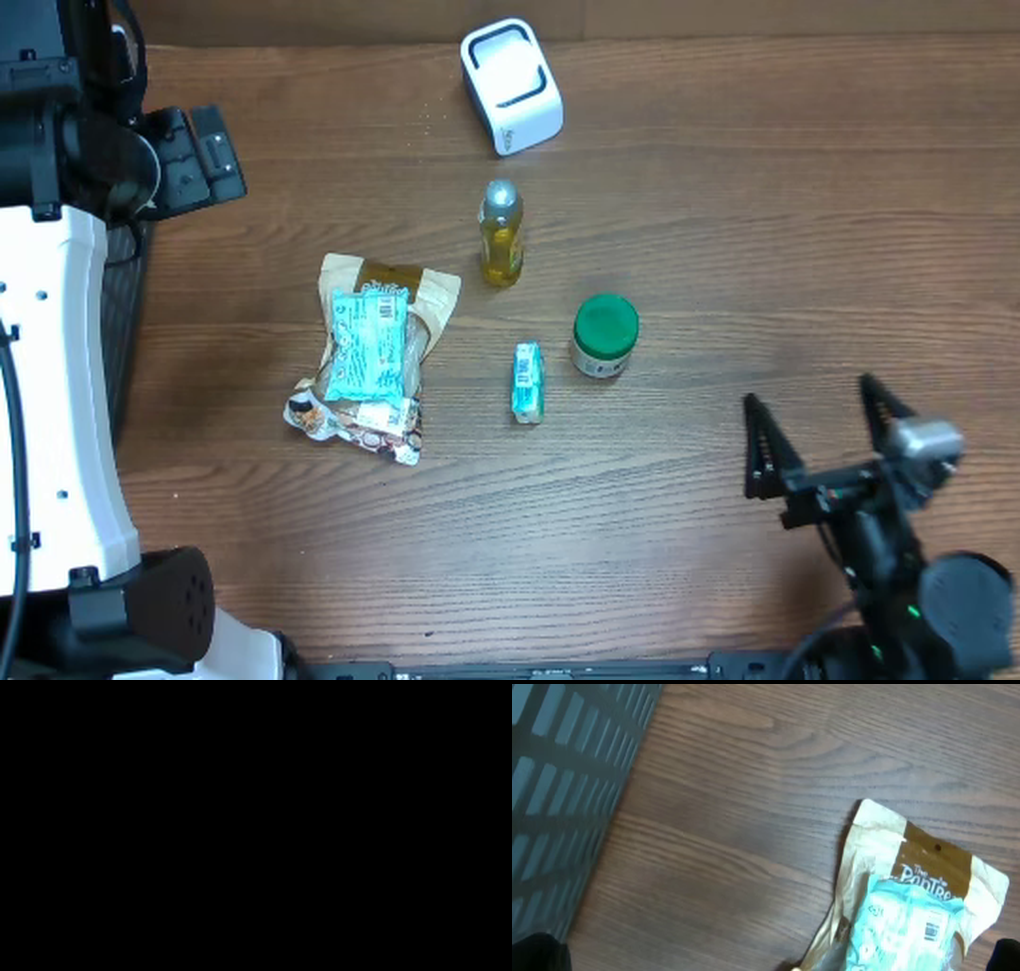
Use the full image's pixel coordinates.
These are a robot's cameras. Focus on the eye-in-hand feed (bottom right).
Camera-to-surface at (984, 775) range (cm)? About 39.6 cm from the camera.
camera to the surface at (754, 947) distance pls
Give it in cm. Somewhere near 39.5 cm.
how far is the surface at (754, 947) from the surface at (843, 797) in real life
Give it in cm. My estimate is 15.6 cm.
